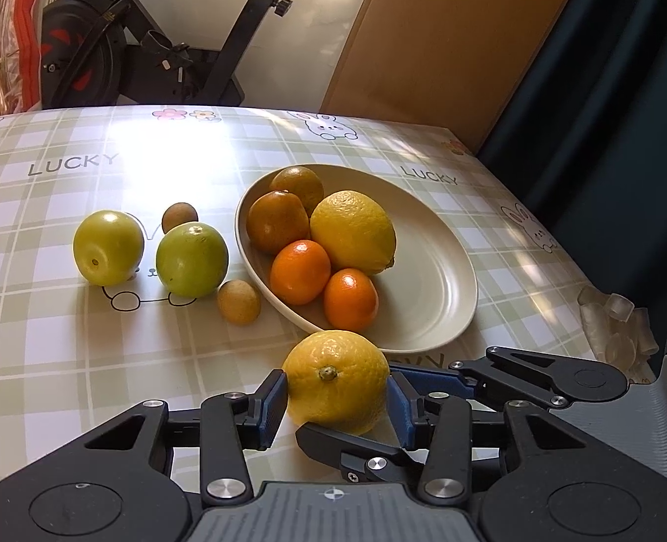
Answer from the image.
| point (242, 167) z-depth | 13.0 inches. |
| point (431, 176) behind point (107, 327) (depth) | 10.3 inches. |
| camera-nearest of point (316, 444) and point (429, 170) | Point (316, 444). |
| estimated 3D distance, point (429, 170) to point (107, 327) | 16.0 inches. |
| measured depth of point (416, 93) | 23.3 inches. |
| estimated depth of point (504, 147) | 24.0 inches. |
